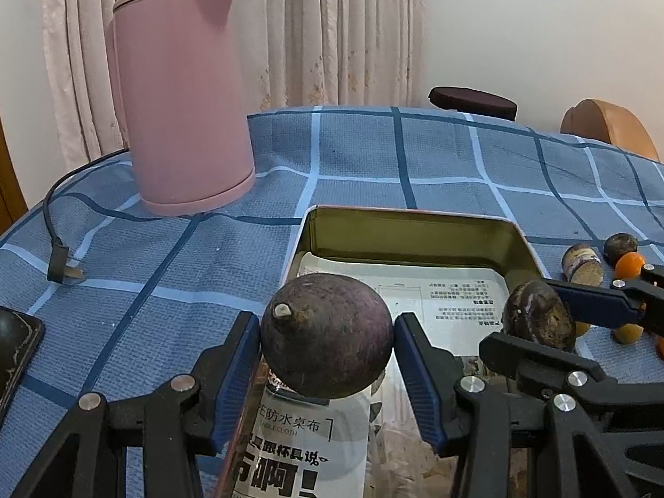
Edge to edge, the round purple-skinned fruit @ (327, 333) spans 5 cm.
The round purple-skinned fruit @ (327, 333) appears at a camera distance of 10 cm.
